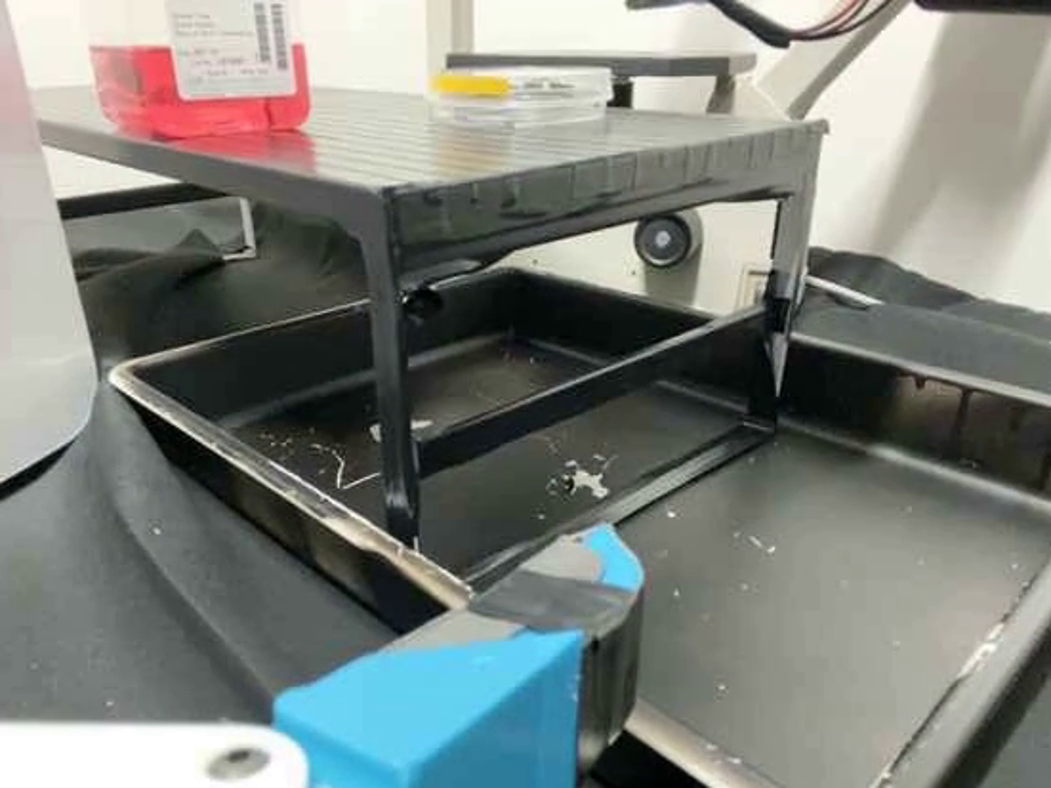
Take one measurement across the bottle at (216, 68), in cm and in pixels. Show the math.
Actual size ≈ 8.6 cm
Endpoints: (94, 68), (306, 68)
Apparent size = 306 − 94 = 212 px
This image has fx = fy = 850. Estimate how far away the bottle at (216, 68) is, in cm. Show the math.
Distance from the camera = focal length × actual size ÷ apparent size = 850 × 8.6 ÷ 212 = 34.5 cm
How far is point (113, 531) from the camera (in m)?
0.33
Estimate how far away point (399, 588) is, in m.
0.27
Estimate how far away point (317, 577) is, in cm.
31.9
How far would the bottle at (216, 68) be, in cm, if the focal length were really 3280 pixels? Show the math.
Distance from the camera = focal length × actual size ÷ apparent size = 3280 × 8.6 ÷ 212 = 133.1 cm
